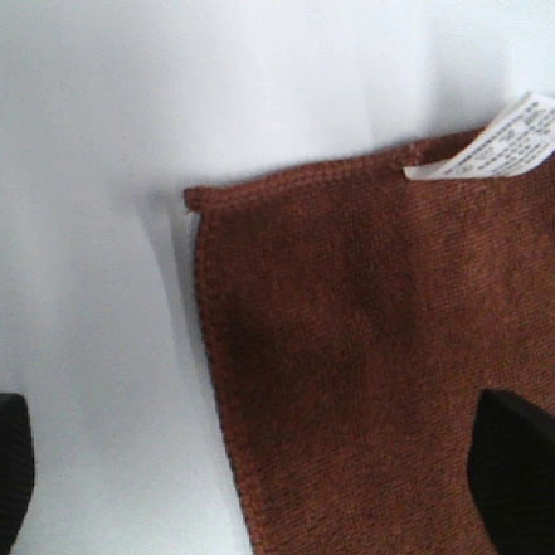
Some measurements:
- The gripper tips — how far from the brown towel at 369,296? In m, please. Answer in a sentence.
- Right now, the brown towel at 369,296 is 0.057 meters from the gripper tips.
